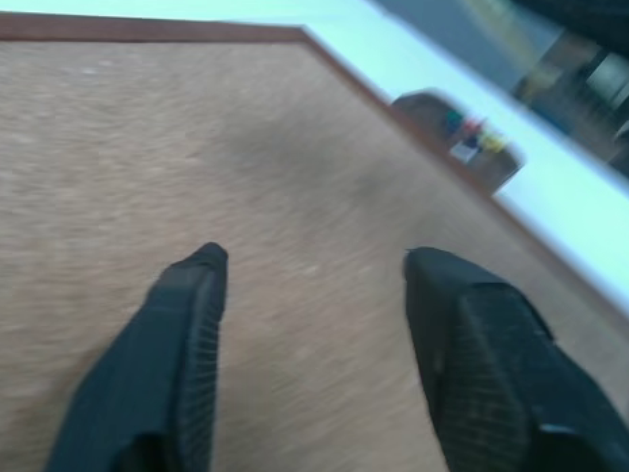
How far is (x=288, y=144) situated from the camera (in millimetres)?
246

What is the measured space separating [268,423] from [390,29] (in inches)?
19.84

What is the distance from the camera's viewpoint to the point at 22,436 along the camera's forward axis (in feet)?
0.350

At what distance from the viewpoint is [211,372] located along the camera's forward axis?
0.083 meters

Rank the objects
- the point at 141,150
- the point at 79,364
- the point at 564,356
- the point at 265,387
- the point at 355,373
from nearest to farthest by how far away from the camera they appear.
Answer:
the point at 564,356 → the point at 79,364 → the point at 265,387 → the point at 355,373 → the point at 141,150

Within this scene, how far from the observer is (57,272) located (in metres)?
0.137

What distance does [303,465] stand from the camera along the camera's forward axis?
135 mm

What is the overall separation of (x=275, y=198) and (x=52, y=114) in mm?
87

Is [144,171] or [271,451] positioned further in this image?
[144,171]

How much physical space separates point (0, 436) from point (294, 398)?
0.240ft

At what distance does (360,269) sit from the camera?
0.204 m

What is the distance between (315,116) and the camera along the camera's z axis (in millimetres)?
283

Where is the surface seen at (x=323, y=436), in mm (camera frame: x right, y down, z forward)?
(2, 54, 145)

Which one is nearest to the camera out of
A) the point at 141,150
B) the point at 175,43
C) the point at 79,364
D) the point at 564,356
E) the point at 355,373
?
the point at 564,356

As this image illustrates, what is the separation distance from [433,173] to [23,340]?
24.1cm

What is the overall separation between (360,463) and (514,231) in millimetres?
201

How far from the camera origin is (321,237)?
0.678ft

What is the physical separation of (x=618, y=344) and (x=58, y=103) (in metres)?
0.276

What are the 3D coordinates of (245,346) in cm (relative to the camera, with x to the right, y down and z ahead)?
(-2.0, 3.2, 15.2)

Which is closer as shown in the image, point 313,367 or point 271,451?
point 271,451

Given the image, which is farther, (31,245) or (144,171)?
(144,171)

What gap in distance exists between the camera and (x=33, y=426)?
10.9 cm

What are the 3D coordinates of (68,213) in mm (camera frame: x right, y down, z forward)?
(-73, -7, 153)
